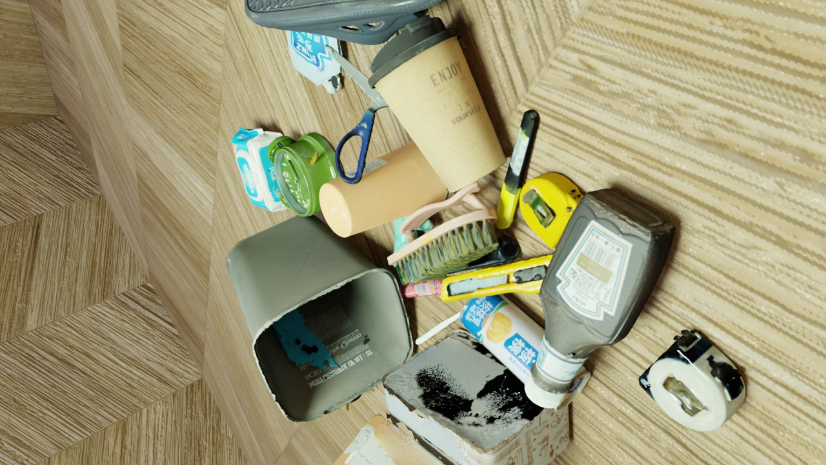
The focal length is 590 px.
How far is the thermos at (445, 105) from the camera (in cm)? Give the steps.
Opposite edges: (394, 35), (493, 171)
True size across the line of sight ~ 15.2 cm
Size in the image = sqrt((493 - 394)**2 + (171 - 35)**2) = 168 px
Distance = focal length * true size / size in the image = 590 * 15.2 / 168 = 53.4 cm
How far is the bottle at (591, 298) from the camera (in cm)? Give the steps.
Opposite edges: (638, 202), (537, 405)
True size across the line of sight ~ 18.5 cm
Size in the image = sqrt((638 - 537)**2 + (405 - 202)**2) = 227 px
Distance = focal length * true size / size in the image = 590 * 18.5 / 227 = 48.1 cm
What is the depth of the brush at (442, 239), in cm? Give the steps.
Opposite edges: (388, 264), (495, 215)
True size across the line of sight ~ 11.9 cm
Size in the image = sqrt((495 - 388)**2 + (264 - 215)**2) = 118 px
Distance = focal length * true size / size in the image = 590 * 11.9 / 118 = 59.5 cm
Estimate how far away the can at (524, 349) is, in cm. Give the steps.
Opposite edges: (469, 300), (573, 399)
True size across the line of sight ~ 14.5 cm
Size in the image = sqrt((573 - 469)**2 + (399 - 300)**2) = 144 px
Distance = focal length * true size / size in the image = 590 * 14.5 / 144 = 59.4 cm
